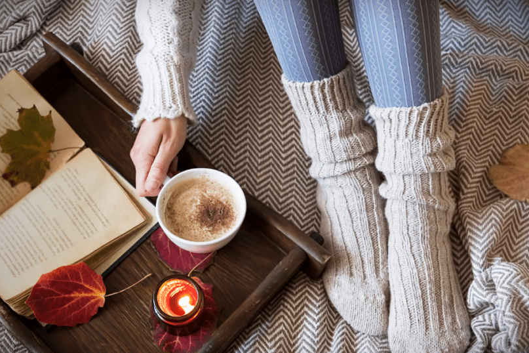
How far is the glass candle holder at pixel x=178, y=304 located from the white coffee mug at pixel x=214, y=177?
14.7 centimetres.

What's the depth to the book page at pixel x=54, y=225?
64.5 centimetres.

please estimate depth for pixel x=175, y=296
61.1 centimetres.

Could you estimate how far the white coffee mug is from the camera?
64.4 centimetres.

Can you tell if the cream knitted sock at pixel x=347, y=196 is more than 40 centimetres away from the camera? (Y/N)
Y.

Need to know the nearer one: the glass candle holder or pixel x=46, y=69.
The glass candle holder.

i need the depth for pixel x=69, y=58
70.5 centimetres.

